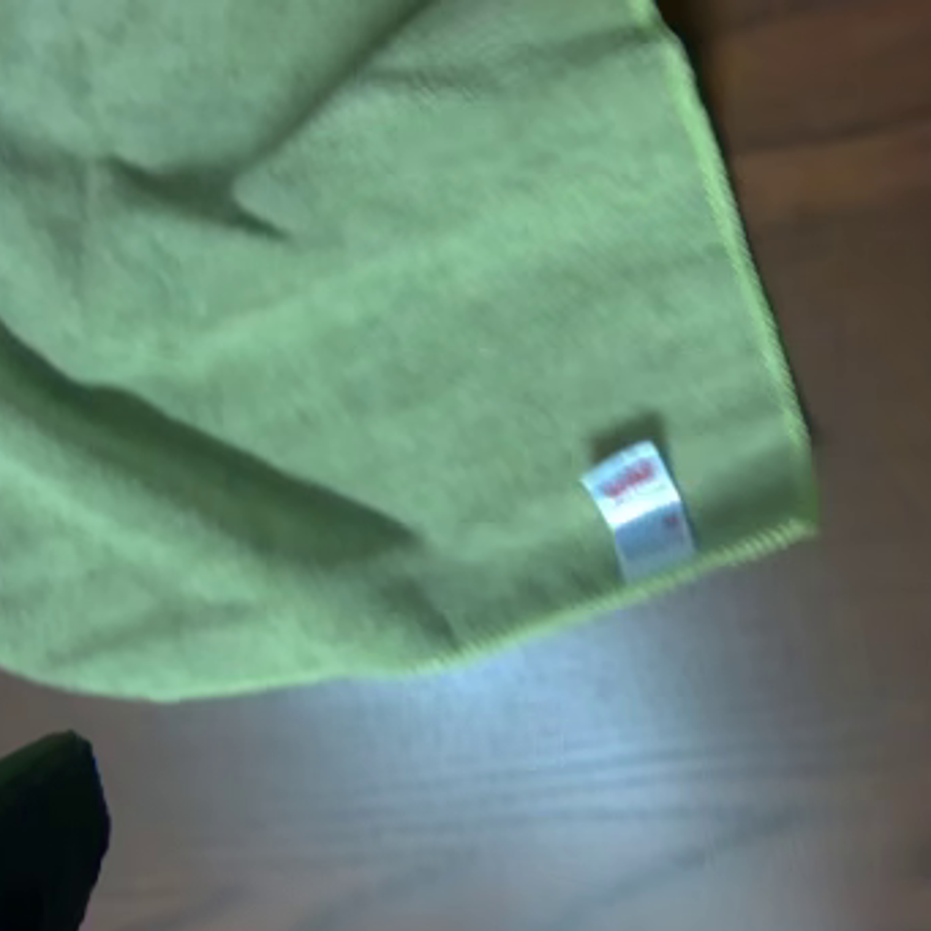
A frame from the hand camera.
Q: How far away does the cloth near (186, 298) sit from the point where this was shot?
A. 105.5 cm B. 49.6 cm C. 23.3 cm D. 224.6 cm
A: C
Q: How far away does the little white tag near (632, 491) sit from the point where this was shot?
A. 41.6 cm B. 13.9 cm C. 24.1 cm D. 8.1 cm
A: C
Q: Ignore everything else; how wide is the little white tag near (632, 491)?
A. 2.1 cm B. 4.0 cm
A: A
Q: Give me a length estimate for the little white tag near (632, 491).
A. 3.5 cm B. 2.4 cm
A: A
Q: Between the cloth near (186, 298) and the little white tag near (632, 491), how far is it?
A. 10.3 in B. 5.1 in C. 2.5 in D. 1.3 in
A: B
